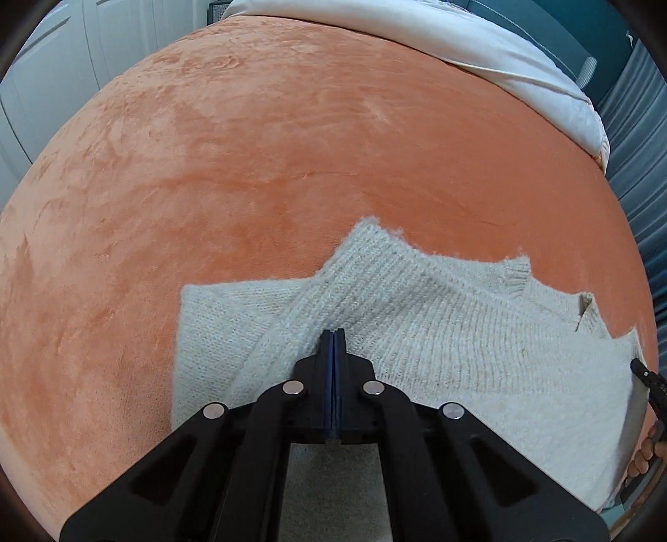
The pale knitted sweater at (438, 334) is how far from the camera in centimeters?
=> 13.6
The orange blanket at (271, 167) is how far from the camera in centimeters?
=> 18.2
Pixel (282, 386) is how far from the camera in centimeters?
=> 8.2
Pixel (330, 125) is how far from the camera in centimeters?
=> 22.0
Pixel (236, 185) is how far from the camera in centimeters?
=> 16.9
